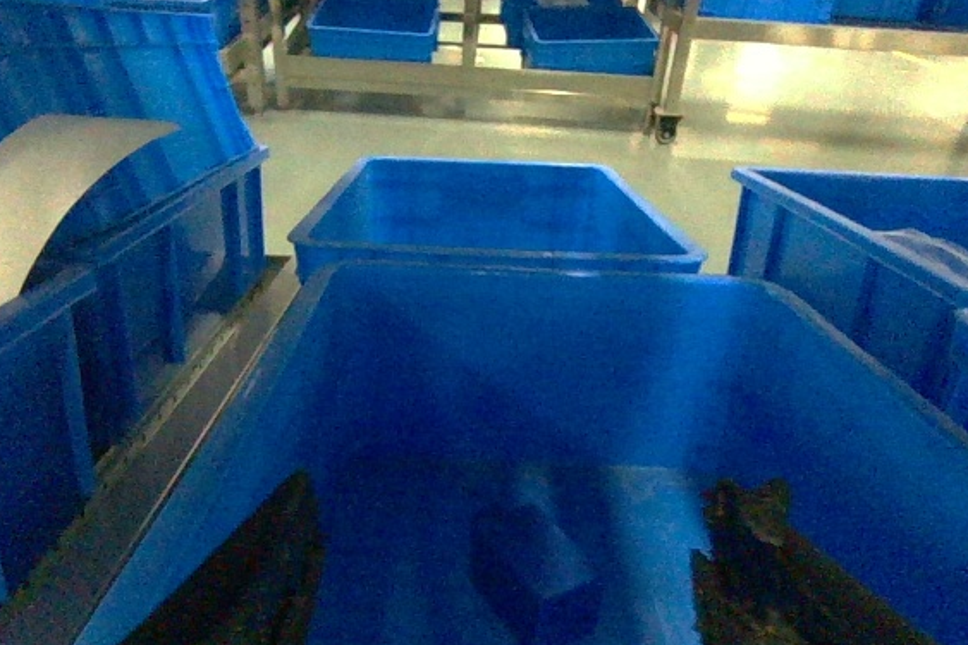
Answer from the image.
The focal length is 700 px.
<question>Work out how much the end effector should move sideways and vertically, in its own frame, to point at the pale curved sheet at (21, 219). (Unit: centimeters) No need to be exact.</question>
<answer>left 26 centimetres / down 7 centimetres</answer>
